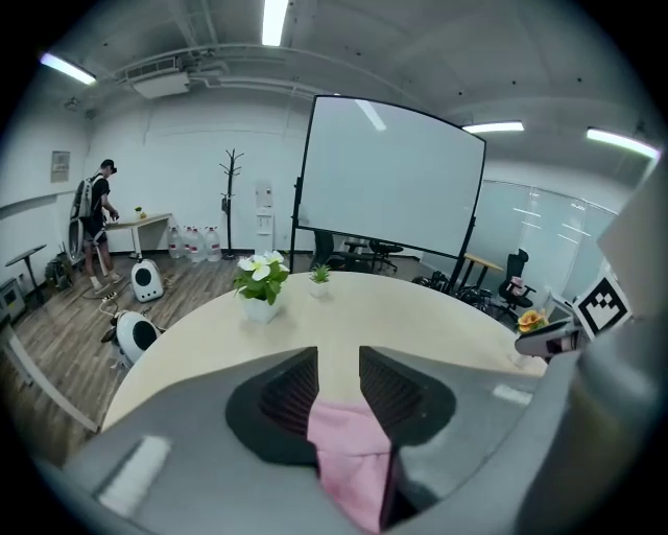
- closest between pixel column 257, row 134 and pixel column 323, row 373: Pixel column 323, row 373
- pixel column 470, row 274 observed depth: 2.62 meters
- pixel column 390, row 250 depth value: 2.94 meters
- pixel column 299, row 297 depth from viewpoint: 0.42 meters
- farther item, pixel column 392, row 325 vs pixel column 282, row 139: Pixel column 282, row 139
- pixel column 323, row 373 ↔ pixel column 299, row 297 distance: 0.23 meters
